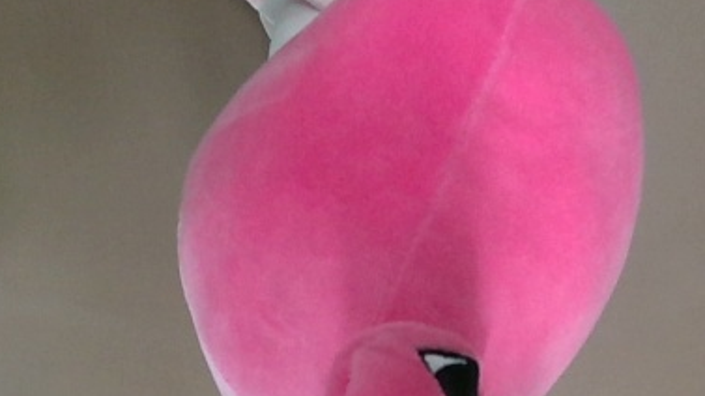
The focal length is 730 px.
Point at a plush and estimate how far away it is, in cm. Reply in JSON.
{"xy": [414, 189], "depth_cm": 16.4}
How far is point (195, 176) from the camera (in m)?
0.19
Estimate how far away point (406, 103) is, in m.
0.17
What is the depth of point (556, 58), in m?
0.17
